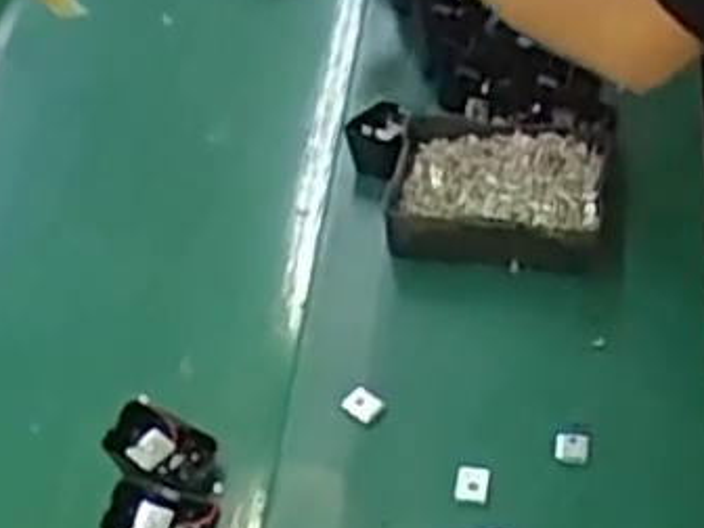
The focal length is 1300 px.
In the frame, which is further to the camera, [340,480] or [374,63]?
[374,63]

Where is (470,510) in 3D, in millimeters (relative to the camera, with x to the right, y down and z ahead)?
(77, 159, 829)

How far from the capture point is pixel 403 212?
3.232 ft

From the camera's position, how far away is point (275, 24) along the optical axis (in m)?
1.273

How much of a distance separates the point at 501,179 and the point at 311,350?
20.5 centimetres

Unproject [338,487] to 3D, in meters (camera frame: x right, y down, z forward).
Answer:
(-0.009, 0.151, 0.876)

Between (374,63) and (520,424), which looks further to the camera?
(374,63)

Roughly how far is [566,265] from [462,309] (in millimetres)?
87

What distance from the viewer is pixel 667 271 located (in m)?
1.006

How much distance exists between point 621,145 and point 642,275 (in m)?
0.128

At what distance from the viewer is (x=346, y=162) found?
104.7 centimetres

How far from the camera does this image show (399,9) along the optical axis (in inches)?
46.59

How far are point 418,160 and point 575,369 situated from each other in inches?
9.08

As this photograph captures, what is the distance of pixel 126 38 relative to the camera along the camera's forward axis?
1.288 metres

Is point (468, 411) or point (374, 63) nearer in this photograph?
point (468, 411)

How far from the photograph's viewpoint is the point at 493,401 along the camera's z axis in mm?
887

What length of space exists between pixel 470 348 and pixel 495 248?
0.308ft

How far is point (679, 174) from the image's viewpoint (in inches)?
42.27

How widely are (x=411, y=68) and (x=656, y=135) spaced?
0.248m

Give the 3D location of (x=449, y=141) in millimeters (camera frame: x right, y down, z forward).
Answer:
(79, -97, 1044)

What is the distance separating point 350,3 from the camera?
1208mm
